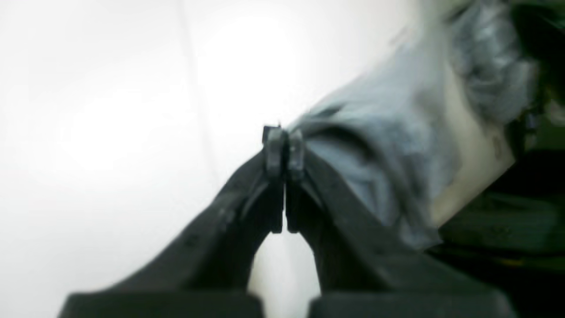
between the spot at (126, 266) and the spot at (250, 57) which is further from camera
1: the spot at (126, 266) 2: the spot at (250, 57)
2
